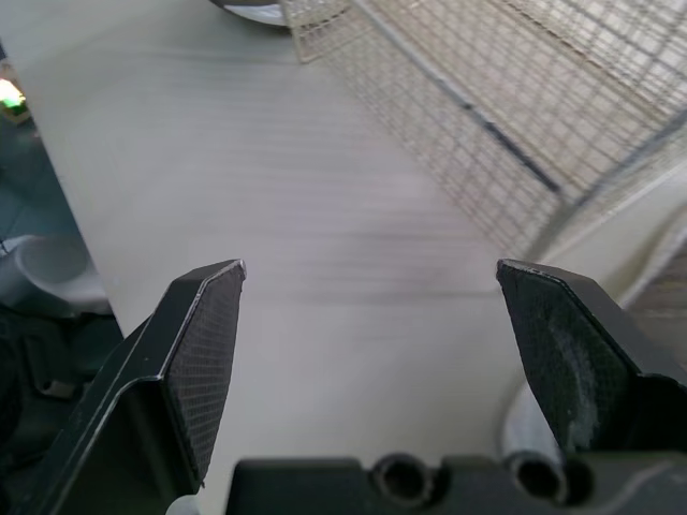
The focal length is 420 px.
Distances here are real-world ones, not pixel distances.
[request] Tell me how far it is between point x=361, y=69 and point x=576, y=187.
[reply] Around 183 millimeters
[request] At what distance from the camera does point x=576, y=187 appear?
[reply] Around 269 millimeters
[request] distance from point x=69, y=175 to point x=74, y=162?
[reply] Around 12 millimeters
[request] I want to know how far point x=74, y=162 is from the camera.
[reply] Around 324 millimeters
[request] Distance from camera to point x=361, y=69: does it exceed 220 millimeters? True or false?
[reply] True
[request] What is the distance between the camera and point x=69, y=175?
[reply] Around 319 millimeters
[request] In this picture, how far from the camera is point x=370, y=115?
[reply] Around 312 millimeters
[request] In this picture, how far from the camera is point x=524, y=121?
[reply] Around 296 millimeters
